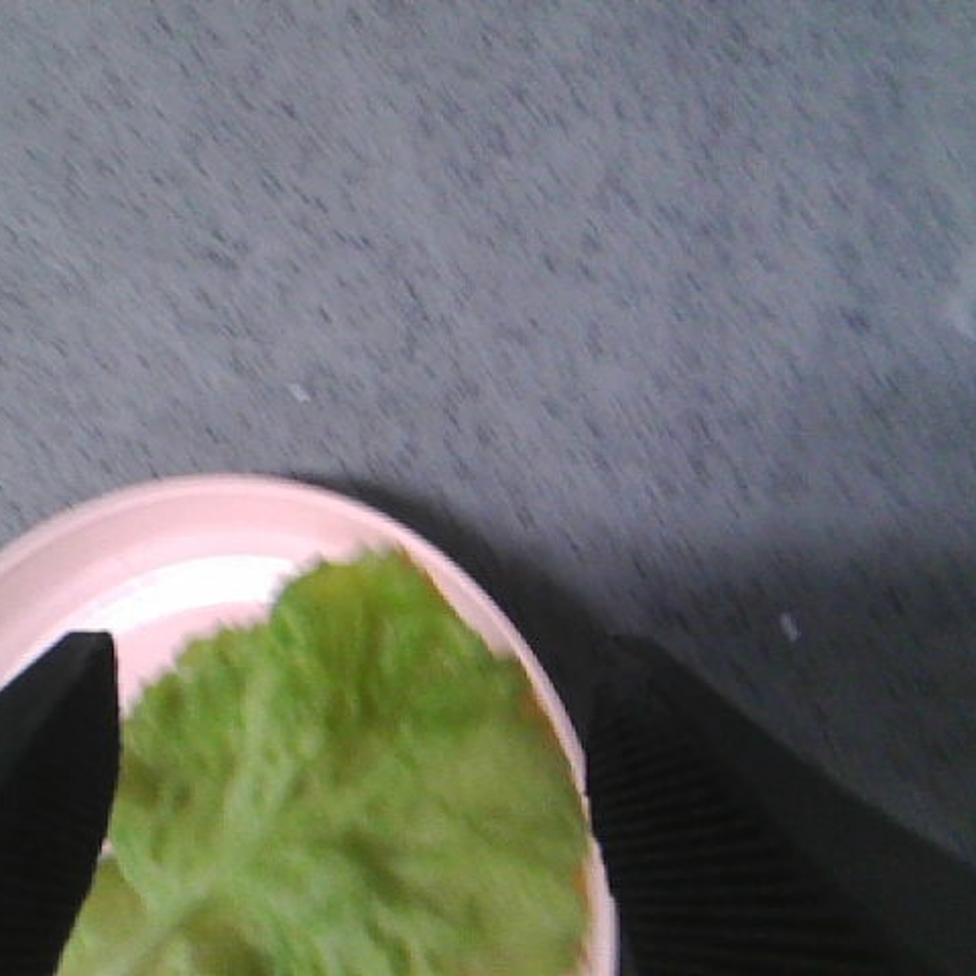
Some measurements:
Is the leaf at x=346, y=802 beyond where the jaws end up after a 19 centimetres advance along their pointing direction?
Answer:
No.
